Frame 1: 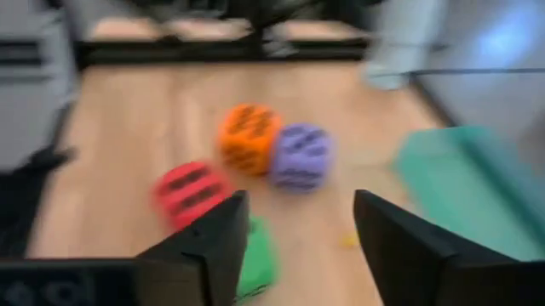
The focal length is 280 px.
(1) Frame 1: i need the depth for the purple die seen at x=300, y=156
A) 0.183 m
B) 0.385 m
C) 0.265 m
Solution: B)
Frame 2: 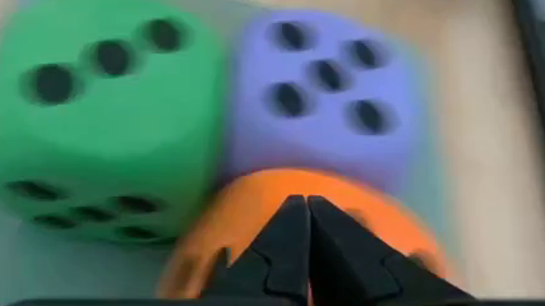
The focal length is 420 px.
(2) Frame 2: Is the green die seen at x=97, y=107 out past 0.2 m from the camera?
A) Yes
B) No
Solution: B)
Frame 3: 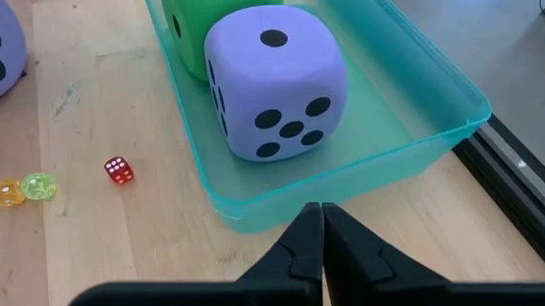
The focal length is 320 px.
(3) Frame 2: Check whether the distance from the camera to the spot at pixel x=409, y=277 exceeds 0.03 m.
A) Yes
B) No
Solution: A)
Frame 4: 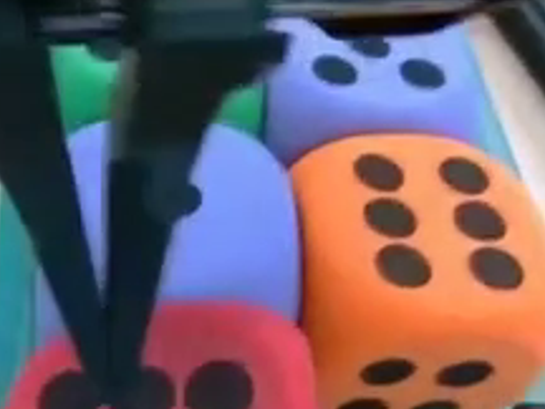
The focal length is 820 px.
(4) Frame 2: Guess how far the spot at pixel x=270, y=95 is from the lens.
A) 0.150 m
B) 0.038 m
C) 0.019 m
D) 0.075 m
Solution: A)
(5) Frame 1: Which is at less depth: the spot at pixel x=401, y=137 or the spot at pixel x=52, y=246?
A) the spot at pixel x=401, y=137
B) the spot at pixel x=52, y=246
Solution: B)
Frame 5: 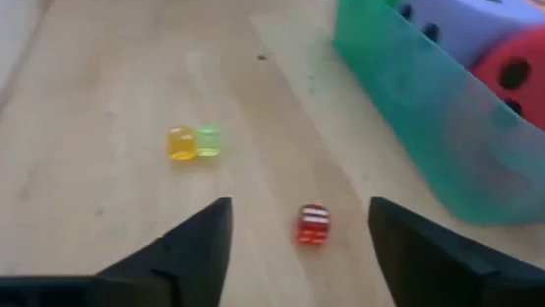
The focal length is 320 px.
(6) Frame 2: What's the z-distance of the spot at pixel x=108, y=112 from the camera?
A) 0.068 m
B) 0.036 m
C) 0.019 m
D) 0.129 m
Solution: D)
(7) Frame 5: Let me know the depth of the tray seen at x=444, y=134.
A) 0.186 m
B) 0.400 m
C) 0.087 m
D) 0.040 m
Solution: A)
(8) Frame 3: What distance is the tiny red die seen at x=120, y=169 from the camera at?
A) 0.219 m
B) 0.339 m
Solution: A)
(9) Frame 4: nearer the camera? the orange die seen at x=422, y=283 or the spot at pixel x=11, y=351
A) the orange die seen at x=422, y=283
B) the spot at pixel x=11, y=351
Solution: A)
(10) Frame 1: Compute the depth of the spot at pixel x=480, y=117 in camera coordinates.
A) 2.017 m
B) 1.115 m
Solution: A)
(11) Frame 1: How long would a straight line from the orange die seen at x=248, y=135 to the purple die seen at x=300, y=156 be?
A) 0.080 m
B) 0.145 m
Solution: A)
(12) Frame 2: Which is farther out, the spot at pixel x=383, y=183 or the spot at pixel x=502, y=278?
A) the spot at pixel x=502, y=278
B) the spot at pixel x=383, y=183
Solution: A)
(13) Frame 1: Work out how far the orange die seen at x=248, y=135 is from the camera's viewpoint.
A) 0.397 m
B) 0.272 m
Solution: A)
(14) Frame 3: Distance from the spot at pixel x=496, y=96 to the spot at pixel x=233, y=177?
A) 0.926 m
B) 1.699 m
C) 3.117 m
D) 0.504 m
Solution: B)
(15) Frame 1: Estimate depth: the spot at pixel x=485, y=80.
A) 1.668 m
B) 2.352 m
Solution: B)
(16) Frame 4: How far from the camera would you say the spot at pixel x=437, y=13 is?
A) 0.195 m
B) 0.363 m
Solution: A)
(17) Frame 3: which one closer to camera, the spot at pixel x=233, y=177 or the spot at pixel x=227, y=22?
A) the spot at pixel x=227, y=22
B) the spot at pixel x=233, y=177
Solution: A)
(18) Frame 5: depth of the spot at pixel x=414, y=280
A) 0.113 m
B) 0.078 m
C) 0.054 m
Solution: B)
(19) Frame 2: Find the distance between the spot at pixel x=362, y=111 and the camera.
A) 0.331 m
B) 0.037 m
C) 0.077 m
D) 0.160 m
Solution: D)
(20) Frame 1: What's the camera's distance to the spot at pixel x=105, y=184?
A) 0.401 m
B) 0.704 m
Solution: A)
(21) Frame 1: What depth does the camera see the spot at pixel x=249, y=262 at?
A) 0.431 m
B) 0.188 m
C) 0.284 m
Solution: C)
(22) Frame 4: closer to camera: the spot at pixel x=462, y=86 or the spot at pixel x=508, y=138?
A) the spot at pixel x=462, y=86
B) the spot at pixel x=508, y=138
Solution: A)
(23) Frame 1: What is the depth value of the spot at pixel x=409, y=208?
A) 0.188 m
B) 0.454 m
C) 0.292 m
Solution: B)
